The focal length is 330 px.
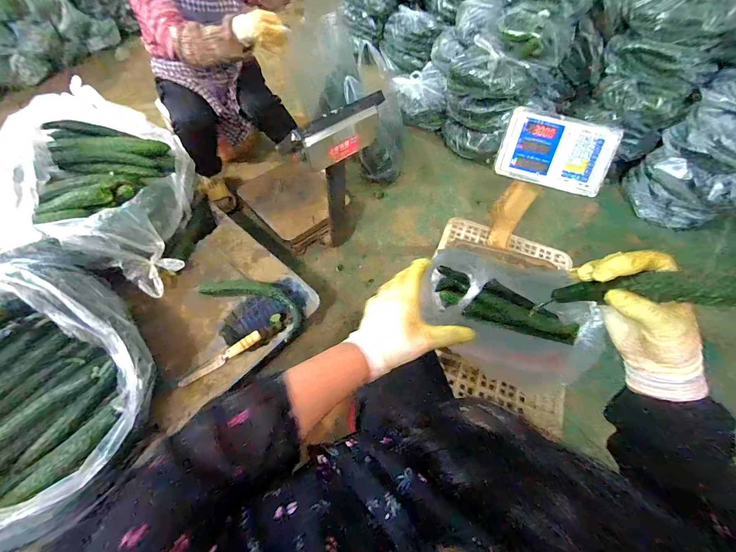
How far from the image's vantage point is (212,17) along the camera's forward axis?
1.059 metres

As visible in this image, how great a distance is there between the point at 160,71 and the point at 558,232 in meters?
1.606

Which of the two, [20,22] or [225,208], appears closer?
[225,208]

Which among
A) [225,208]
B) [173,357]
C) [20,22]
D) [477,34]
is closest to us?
[173,357]

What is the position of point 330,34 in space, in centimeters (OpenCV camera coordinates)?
(-12.6, -81.7, 110.5)

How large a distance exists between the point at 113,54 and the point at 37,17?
32.4 centimetres

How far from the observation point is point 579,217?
1.343 meters

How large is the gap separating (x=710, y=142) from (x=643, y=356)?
142.4 centimetres

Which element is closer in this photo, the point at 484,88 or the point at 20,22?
the point at 484,88

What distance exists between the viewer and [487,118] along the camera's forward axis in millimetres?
1434

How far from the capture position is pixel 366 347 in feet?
1.189

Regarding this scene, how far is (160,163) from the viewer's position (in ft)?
3.061

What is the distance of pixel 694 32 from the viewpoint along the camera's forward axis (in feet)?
3.735

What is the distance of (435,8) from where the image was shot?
73.03 inches

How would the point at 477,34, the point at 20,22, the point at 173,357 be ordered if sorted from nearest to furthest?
1. the point at 173,357
2. the point at 477,34
3. the point at 20,22

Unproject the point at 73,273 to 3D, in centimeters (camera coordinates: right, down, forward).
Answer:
(-63.6, -0.5, 70.6)

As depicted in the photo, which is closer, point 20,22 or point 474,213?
point 474,213

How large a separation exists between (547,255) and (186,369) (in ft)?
3.520

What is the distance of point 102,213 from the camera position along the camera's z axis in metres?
0.728

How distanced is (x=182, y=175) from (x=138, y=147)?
14.3 centimetres

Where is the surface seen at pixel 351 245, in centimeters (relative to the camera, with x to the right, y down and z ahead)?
(-6.2, -11.3, 121.7)

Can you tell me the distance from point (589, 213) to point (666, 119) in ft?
1.450

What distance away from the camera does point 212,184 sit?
1299 mm
